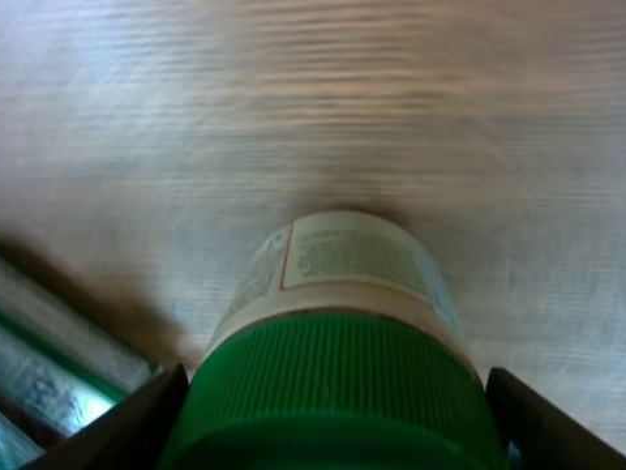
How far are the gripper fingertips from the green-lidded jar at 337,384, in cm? About 3.4 cm from the green-lidded jar at 337,384.
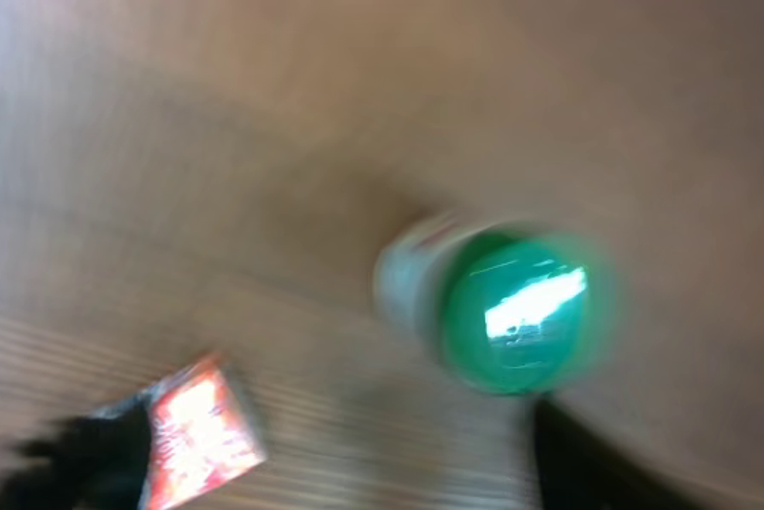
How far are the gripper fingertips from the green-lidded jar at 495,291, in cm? About 9.3 cm from the green-lidded jar at 495,291.
